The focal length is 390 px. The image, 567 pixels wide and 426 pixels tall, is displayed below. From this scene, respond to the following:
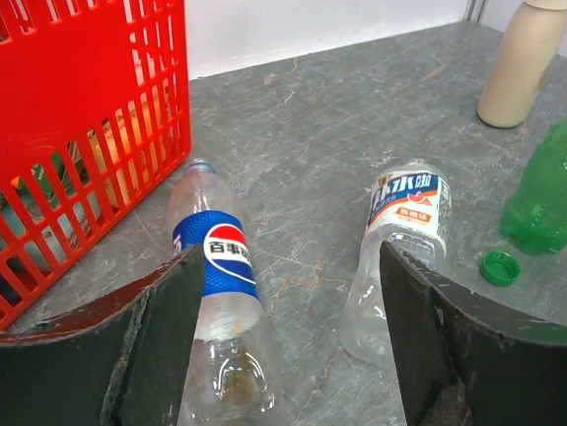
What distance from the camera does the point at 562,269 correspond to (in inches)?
12.78

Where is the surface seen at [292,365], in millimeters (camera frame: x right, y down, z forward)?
(6, 107, 273)

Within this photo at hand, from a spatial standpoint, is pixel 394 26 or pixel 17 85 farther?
pixel 394 26

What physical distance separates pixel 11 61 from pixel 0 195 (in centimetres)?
8.5

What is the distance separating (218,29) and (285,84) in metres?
0.14

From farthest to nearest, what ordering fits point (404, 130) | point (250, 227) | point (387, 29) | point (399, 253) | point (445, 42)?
point (387, 29), point (445, 42), point (404, 130), point (250, 227), point (399, 253)

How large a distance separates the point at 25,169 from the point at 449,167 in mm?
395

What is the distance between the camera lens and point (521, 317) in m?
0.08

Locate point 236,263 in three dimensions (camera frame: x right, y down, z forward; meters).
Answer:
(-0.032, 0.035, 0.268)

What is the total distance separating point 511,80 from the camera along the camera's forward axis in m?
0.44

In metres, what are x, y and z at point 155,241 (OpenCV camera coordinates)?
(-0.116, 0.025, 0.356)

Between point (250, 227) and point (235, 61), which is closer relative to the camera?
point (250, 227)

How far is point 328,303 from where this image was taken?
1.008ft

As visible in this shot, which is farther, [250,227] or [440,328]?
[250,227]

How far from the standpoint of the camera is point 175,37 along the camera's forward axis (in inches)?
13.20

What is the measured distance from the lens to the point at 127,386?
0.08 m

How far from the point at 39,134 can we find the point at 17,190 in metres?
0.04

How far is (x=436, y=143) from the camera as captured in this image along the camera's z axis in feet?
1.51

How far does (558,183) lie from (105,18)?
0.35 metres

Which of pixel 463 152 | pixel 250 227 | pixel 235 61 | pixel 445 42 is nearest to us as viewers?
pixel 250 227

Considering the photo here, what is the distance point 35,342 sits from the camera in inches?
2.27

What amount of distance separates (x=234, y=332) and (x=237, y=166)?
23.5 centimetres

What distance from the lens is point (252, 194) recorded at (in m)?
0.40
